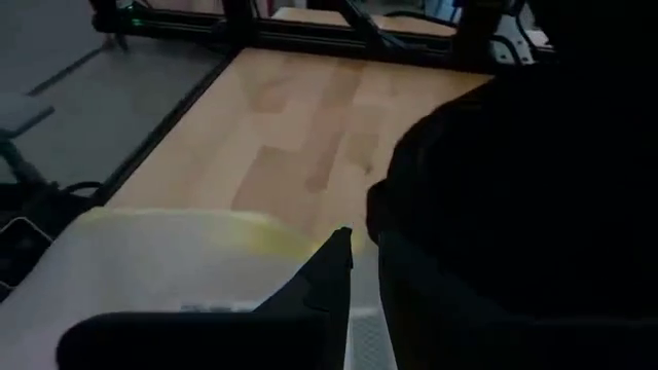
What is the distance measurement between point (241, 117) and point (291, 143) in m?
0.08

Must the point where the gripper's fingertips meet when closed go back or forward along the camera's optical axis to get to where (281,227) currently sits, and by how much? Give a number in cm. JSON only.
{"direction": "forward", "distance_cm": 19.5}

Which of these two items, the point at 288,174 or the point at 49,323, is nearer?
the point at 49,323

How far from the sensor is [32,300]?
25.5cm

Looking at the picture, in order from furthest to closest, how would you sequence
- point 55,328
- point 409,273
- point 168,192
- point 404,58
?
1. point 404,58
2. point 168,192
3. point 55,328
4. point 409,273

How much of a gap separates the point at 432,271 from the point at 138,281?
27.3 cm

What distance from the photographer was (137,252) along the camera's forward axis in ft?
0.95

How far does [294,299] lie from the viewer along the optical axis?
0.06 meters

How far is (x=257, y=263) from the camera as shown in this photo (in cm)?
28.2

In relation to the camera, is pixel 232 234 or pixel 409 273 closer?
pixel 409 273

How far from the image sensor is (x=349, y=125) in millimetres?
405

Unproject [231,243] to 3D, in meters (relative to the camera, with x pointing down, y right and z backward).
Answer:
(0.049, -0.086, -0.293)

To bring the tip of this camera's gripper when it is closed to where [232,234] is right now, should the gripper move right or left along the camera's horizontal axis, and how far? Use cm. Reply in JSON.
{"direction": "left", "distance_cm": 9.7}

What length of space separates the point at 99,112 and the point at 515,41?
0.58 meters

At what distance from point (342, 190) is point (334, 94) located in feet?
0.56

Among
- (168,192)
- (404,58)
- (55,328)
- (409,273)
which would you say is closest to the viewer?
(409,273)

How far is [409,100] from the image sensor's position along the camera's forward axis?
1.443ft

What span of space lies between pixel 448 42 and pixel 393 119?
0.19m

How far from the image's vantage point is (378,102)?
0.44 metres

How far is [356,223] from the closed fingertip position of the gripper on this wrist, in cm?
20.1

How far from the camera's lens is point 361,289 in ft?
0.89

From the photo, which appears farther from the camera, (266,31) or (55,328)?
(266,31)

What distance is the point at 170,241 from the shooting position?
0.30 m

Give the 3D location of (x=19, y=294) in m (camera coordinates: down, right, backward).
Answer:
(0.084, -0.241, -0.258)

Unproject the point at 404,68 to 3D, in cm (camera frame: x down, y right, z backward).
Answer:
(-17.5, 11.0, -49.4)

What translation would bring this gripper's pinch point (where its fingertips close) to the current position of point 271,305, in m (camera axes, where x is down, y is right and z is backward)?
(0.003, -0.021, 0.048)

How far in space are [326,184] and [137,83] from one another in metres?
0.33
